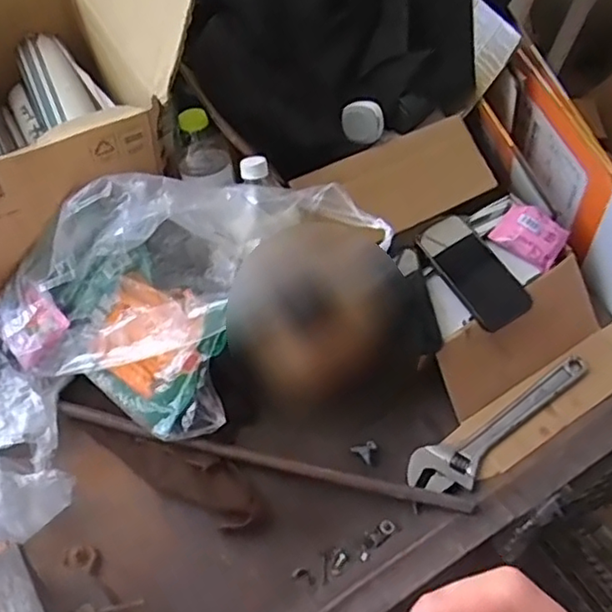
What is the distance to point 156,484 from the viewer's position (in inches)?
28.31

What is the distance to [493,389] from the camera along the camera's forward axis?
81.6 centimetres

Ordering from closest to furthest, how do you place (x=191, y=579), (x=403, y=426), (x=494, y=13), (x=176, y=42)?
(x=176, y=42) → (x=191, y=579) → (x=403, y=426) → (x=494, y=13)

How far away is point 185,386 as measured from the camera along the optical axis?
70.8 cm

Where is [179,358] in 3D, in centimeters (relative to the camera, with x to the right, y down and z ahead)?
(-14.4, 5.9, 71.0)

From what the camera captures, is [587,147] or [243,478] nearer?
[243,478]

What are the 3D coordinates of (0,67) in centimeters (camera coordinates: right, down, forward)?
(-41.4, -32.3, 84.5)

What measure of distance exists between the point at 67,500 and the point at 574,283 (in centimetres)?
71.1

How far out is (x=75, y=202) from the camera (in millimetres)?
634

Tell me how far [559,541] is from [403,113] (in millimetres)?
879

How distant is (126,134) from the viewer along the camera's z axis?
2.203 ft

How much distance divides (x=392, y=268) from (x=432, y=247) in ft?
0.30

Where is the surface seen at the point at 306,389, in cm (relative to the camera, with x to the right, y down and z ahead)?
(0.1, 10.3, 76.4)

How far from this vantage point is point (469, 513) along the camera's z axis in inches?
29.07

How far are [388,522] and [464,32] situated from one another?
0.70 m

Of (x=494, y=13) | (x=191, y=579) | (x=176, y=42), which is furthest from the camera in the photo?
(x=494, y=13)

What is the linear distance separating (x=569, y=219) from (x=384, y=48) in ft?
1.23

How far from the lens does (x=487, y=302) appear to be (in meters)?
0.81

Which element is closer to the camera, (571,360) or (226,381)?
(226,381)

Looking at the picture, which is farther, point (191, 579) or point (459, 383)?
point (459, 383)

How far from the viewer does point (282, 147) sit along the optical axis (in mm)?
794

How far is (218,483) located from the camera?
718mm

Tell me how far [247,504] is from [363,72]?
0.61 meters
